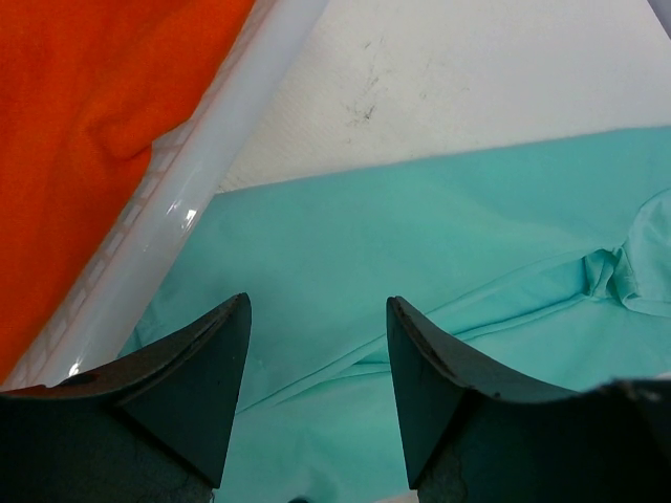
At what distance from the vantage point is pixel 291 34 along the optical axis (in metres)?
0.139

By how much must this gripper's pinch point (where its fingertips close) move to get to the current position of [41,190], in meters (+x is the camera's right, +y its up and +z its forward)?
(-0.102, 0.041, 0.000)

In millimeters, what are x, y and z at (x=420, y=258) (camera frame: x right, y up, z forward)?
(61, -1, 289)

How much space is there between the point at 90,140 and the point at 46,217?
0.028 meters

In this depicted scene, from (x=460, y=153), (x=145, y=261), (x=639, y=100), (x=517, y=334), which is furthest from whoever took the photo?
(x=639, y=100)

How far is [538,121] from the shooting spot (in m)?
0.331

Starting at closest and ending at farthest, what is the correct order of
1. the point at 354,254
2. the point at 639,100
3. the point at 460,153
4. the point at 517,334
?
the point at 354,254 < the point at 460,153 < the point at 517,334 < the point at 639,100

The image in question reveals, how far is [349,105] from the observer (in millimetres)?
261

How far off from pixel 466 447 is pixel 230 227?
19.4cm

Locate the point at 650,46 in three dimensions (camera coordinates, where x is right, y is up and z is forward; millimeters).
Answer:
(302, 200, 389)

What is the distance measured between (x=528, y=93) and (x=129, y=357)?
0.345 m

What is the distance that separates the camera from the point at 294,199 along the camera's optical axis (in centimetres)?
24.8

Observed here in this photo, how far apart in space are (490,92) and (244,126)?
0.797ft

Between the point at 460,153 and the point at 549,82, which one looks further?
the point at 549,82

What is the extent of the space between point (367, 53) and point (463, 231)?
0.140m

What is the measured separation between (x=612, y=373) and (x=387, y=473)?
25.6 centimetres

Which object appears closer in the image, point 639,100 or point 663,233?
point 639,100

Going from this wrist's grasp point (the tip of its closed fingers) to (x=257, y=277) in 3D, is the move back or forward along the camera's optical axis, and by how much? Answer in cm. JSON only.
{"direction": "forward", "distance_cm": 9.2}

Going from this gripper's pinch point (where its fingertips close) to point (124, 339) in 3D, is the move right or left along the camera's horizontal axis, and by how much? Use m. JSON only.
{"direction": "left", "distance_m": 0.059}

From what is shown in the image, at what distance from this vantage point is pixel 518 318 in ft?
1.089

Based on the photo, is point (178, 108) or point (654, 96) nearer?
point (178, 108)

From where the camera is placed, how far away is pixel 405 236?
0.283m

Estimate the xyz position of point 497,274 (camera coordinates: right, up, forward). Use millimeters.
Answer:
(128, -14, 321)

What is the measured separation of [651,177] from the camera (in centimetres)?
40.1

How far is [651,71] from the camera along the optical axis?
15.44 inches

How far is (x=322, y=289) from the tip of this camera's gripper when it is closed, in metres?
0.109

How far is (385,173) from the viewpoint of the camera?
0.274m
